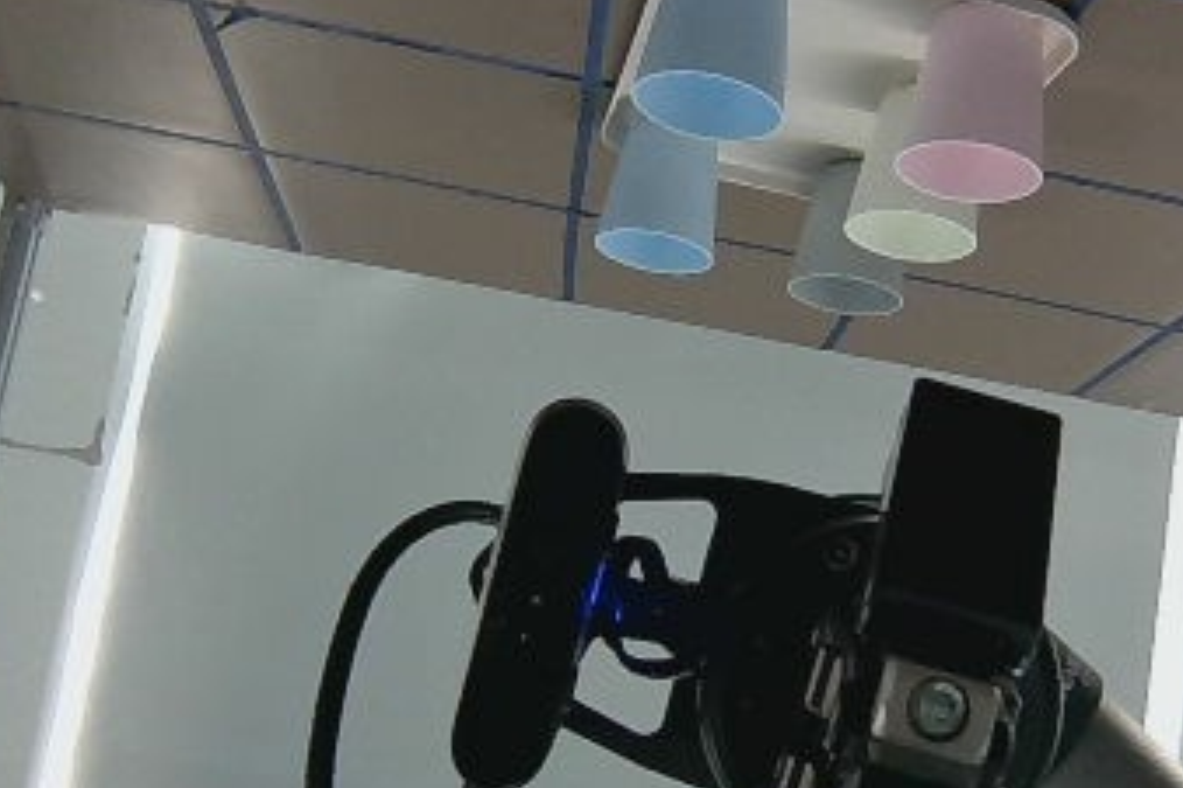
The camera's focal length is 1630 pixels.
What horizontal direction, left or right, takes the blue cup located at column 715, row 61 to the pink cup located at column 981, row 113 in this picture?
right
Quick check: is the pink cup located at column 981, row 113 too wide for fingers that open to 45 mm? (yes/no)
Yes
